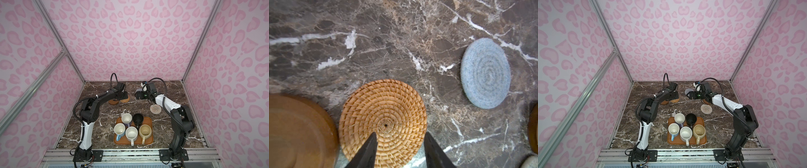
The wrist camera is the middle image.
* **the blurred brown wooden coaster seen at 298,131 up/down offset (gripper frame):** up 1 centimetre
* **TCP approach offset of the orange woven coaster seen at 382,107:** 3 centimetres
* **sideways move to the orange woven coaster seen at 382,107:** left 2 centimetres
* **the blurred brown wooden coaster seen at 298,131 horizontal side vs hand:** left
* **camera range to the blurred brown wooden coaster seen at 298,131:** 9 centimetres
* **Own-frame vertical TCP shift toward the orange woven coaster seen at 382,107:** up
